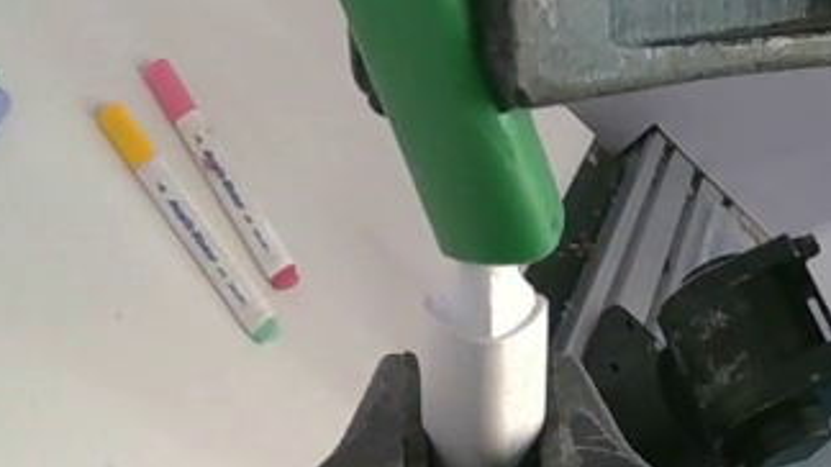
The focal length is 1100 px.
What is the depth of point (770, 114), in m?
0.77
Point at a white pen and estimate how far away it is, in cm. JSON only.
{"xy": [116, 116], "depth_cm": 47.0}
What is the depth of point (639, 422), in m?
0.50
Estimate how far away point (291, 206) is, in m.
0.52
